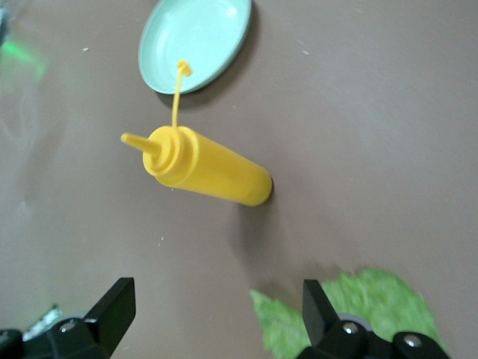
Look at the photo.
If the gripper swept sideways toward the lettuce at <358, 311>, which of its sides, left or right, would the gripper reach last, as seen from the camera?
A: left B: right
B: right
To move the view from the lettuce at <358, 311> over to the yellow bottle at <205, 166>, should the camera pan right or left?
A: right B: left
B: left
